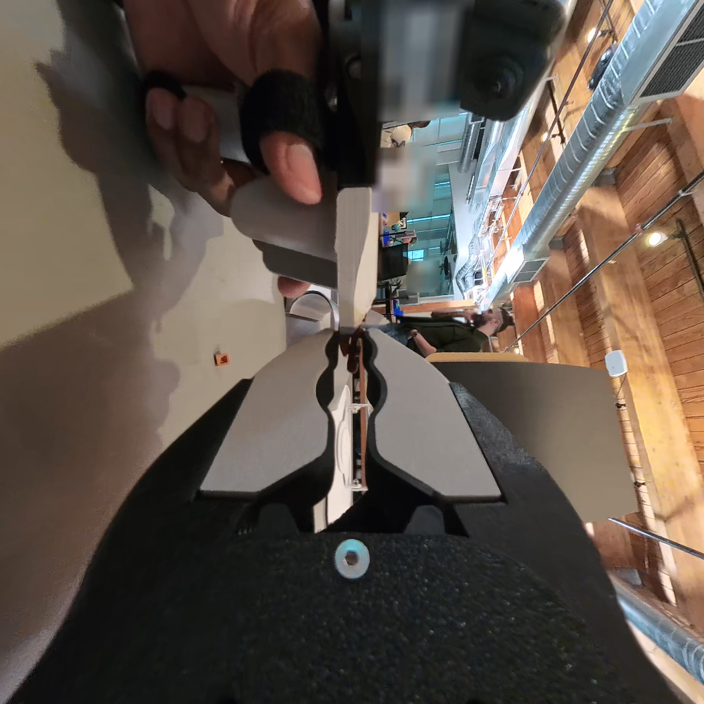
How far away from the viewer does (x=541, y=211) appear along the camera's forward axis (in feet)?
11.354

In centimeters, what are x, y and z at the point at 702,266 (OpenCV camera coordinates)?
(298.8, -72.8, 252.7)

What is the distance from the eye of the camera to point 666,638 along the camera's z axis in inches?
83.08

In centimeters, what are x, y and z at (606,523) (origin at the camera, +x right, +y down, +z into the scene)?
(312.5, 210.7, 363.8)

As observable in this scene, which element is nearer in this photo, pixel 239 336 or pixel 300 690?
pixel 300 690

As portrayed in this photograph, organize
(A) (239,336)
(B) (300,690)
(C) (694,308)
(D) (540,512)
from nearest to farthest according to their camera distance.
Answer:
(B) (300,690)
(D) (540,512)
(A) (239,336)
(C) (694,308)

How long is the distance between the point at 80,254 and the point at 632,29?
3489 millimetres

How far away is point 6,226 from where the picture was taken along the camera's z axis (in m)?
0.097

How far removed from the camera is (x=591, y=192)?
3497 mm

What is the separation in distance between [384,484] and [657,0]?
3312mm

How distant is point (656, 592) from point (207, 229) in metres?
5.245

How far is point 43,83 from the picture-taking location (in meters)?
0.109

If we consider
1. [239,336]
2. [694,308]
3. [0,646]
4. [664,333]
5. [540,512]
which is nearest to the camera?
[540,512]

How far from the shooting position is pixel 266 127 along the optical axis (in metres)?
0.102

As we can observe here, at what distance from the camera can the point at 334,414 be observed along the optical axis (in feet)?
1.550

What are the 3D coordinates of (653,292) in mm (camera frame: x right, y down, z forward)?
(3074, -600, 3026)

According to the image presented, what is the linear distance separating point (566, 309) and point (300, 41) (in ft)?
17.778

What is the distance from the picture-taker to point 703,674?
1835mm

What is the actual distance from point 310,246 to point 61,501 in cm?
13.0

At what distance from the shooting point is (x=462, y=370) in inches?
22.14

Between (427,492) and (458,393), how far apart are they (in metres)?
0.037

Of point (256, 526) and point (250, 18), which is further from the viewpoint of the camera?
point (250, 18)
